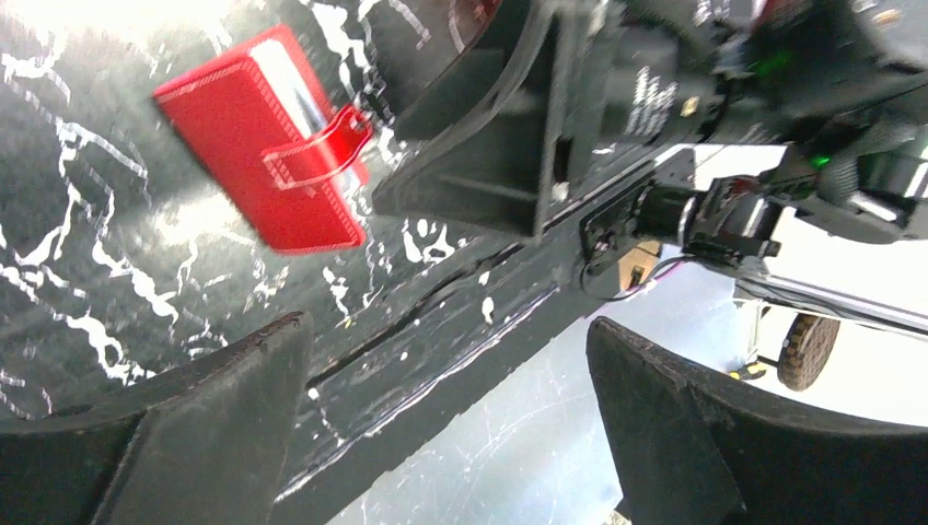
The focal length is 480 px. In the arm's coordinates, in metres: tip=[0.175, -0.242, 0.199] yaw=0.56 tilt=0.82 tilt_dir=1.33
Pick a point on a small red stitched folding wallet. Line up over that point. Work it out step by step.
Small red stitched folding wallet: pixel (246, 106)
Going straight down, the gripper lands at: (287, 227)
Gap right in the image ≈ -0.018 m
Gap up in the image ≈ 0.064 m
Image right, in the arm's axes = (cos(yaw), sin(yaw)) = (cos(0.56), sin(0.56)) = (0.847, 0.531)
Image up, in the arm's axes = (-sin(yaw), cos(yaw)) = (-0.531, 0.847)
Move = gap right × image right + gap up × image up = -0.018 × (0.847, 0.531) + 0.064 × (-0.531, 0.847) = (-0.049, 0.045) m
New position = tip + move = (0.175, -0.242) + (-0.049, 0.045) = (0.126, -0.197) m
Length of the move = √((-0.049)² + 0.045²) = 0.067 m
Already lined up (within 0.02 m)? 0.067 ≥ 0.02, so no
